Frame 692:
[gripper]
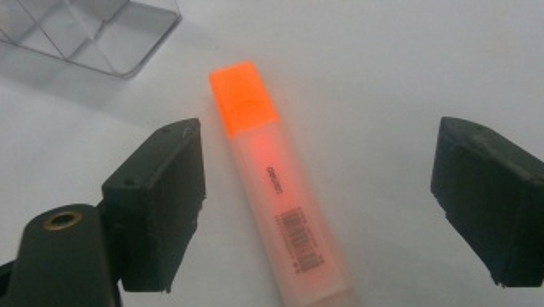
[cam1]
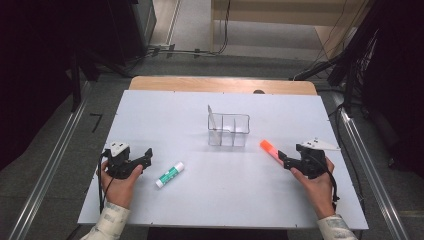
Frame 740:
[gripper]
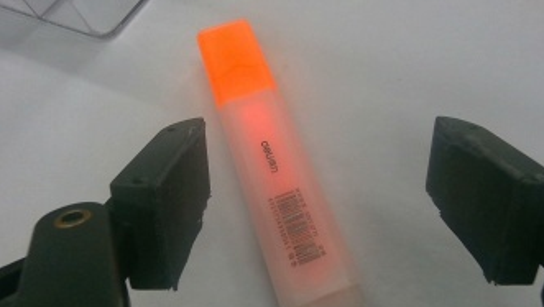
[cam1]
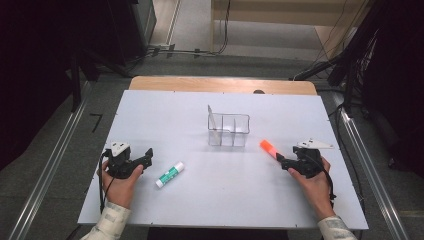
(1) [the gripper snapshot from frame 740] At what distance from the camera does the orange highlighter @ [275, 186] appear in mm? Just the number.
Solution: 117
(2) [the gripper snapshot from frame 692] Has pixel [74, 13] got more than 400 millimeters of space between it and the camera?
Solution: No.
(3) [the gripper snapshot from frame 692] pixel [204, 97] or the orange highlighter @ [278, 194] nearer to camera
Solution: orange highlighter @ [278, 194]
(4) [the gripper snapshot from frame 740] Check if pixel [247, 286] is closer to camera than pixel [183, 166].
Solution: No.
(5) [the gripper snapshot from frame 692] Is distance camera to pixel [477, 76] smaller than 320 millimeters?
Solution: Yes.
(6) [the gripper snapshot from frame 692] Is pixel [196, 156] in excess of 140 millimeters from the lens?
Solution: No.
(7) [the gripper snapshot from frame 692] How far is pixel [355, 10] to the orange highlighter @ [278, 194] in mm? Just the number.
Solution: 137
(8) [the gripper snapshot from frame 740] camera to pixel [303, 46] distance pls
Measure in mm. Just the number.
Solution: 163
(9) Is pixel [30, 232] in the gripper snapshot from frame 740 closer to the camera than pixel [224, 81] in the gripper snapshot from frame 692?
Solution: Yes.
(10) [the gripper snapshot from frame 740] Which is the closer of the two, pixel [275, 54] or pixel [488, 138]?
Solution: pixel [488, 138]
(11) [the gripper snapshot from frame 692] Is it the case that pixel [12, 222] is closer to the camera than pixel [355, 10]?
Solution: Yes.
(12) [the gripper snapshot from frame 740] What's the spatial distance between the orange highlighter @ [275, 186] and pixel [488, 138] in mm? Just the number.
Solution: 63
